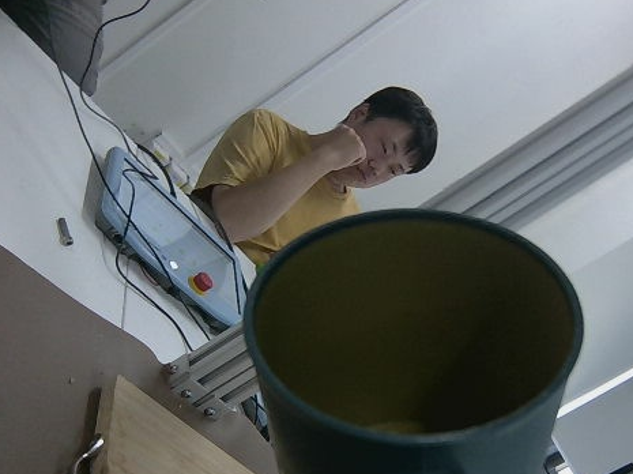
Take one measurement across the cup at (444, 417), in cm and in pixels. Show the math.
True size ≈ 6.2 cm
Endpoints: (268, 417), (554, 417)
Size in pixels = 554 − 268 = 286 px
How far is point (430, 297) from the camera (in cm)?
18.8
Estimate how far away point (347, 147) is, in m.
1.387
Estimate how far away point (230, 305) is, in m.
1.016
